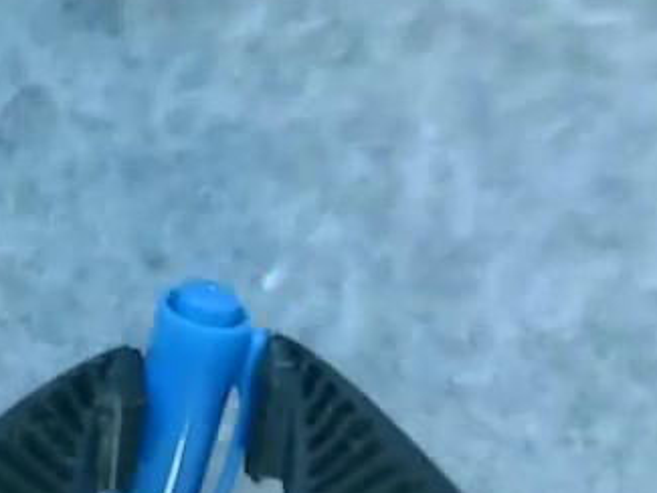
So how far away from us is the pen located at x=174, y=429 in this picture, in cm? Round it. Format: JSON
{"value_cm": 12}
So how far away from us is the spot at x=330, y=364 in this picture, in cm? Round it. Format: JSON
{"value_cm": 14}
So how far away from us is the spot at x=142, y=348 in this picture, in cm? Round it. Format: JSON
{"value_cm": 14}
So how far away from us is the spot at x=653, y=209 in this picture, in cm? Round it. Format: JSON
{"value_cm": 13}
So how far away from us is the spot at x=613, y=174 in this picture, in cm? Round it. Format: JSON
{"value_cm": 13}
So how far away from us is the spot at x=389, y=114 in this picture, in cm? Round it. Format: JSON
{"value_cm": 13}
What distance separates the spot at x=154, y=59 from the camera, in cm? Round it. Format: JSON
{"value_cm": 13}
Depth to the spot at x=87, y=395, please. [cm] Round it. Format: JSON
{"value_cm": 12}
